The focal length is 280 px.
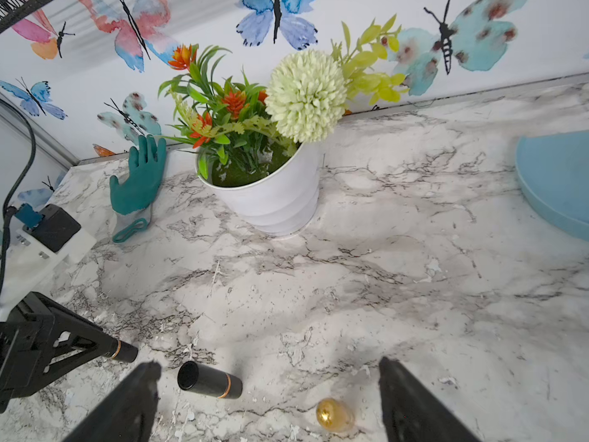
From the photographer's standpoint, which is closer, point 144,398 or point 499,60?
point 144,398

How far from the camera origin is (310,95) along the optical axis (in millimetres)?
205

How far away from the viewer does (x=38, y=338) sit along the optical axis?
0.195 m

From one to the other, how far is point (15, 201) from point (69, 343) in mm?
562

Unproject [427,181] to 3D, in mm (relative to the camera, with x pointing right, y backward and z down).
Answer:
(145, -332, -40)

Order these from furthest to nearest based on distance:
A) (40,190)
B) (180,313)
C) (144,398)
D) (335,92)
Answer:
(40,190)
(180,313)
(335,92)
(144,398)

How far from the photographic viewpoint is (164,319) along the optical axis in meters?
0.332

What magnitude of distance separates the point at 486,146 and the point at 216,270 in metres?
0.335

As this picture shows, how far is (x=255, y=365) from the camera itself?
0.908 ft

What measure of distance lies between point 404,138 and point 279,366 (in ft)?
0.960

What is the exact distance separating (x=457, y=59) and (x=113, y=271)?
1.780ft

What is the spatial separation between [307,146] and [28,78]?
603mm

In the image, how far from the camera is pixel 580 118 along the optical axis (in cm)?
32.2

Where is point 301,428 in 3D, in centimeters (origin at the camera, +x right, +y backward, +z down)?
(0.5, -24.2, 16.5)

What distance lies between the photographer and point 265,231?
0.334m

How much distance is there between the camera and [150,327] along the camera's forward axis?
1.087ft

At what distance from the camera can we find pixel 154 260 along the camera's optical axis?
1.270ft

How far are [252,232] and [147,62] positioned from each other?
1.060 feet

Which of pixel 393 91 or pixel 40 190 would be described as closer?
pixel 393 91

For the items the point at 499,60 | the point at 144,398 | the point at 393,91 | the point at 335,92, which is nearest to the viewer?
the point at 144,398

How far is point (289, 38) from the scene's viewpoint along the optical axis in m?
0.378

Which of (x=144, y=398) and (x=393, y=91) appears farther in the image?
(x=393, y=91)

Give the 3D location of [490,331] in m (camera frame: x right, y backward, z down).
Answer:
(0.154, -0.246, 0.082)
